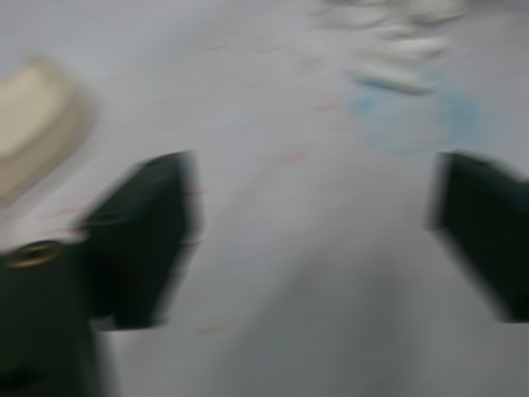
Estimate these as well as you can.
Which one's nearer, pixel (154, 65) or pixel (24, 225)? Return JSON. {"value": "pixel (24, 225)"}
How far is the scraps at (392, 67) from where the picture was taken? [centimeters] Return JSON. {"value_cm": 15.6}
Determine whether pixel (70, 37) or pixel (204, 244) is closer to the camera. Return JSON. {"value": "pixel (204, 244)"}
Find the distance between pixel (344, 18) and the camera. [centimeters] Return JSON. {"value_cm": 18.9}
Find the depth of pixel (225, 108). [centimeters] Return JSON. {"value_cm": 17.8}
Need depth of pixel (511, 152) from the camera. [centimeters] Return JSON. {"value_cm": 12.5}
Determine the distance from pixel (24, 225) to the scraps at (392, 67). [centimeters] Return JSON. {"value_cm": 18.3}
